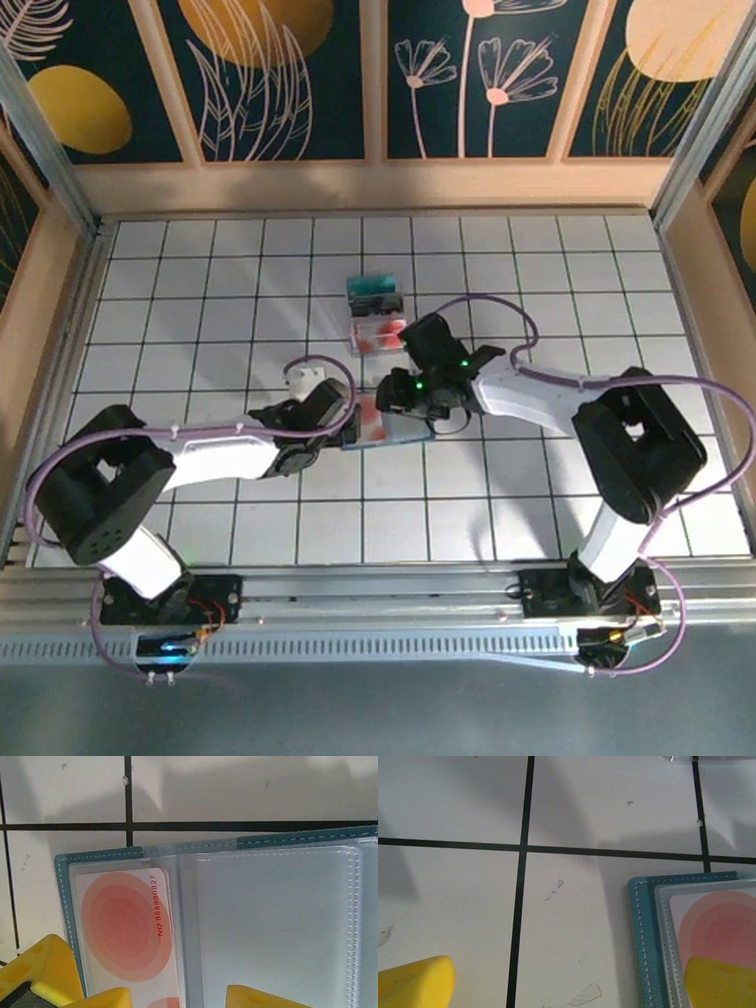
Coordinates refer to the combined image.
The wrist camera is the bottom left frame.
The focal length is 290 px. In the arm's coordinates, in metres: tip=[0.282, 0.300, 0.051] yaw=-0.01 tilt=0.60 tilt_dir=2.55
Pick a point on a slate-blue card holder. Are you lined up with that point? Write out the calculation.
Slate-blue card holder: pixel (229, 929)
Where the gripper would land if it went straight down: (218, 964)
Error right in the picture ≈ 0.005 m
Error up in the picture ≈ 0.016 m
Picture right, in the arm's axes = (cos(yaw), sin(yaw)) = (cos(-0.01), sin(-0.01)) = (1.000, -0.010)
Picture up, in the arm's axes = (-sin(yaw), cos(yaw)) = (0.010, 1.000)
Move = error right · picture right + error up · picture up = 0.005 · (1.000, -0.010) + 0.016 · (0.010, 1.000) = (0.005, 0.016) m
Goal = tip + move = (0.282, 0.300) + (0.005, 0.016) = (0.287, 0.316) m
Distance to move = √(0.005² + 0.016²) = 0.017 m
Lined up (within 0.02 m)? 0.017 < 0.02, so yes
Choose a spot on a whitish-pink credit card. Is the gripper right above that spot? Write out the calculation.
Whitish-pink credit card: pixel (128, 929)
Where the gripper would land if it went straight down: (218, 964)
Error right in the picture ≈ -0.043 m
Error up in the picture ≈ 0.013 m
Picture right, in the arm's axes = (cos(yaw), sin(yaw)) = (cos(-0.01), sin(-0.01)) = (1.000, -0.010)
Picture up, in the arm's axes = (-sin(yaw), cos(yaw)) = (0.010, 1.000)
Move = error right · picture right + error up · picture up = -0.043 · (1.000, -0.010) + 0.013 · (0.010, 1.000) = (-0.043, 0.013) m
Goal = tip + move = (0.282, 0.300) + (-0.043, 0.013) = (0.239, 0.313) m
Distance to move = √((-0.043)² + 0.013²) = 0.045 m
Lined up (within 0.02 m)? 0.045 ≥ 0.02, so no
